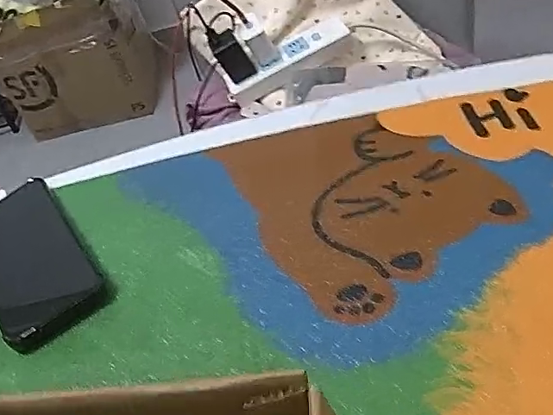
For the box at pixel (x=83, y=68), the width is 45.3 centimeters.
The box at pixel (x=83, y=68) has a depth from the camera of 168.6 centimeters.
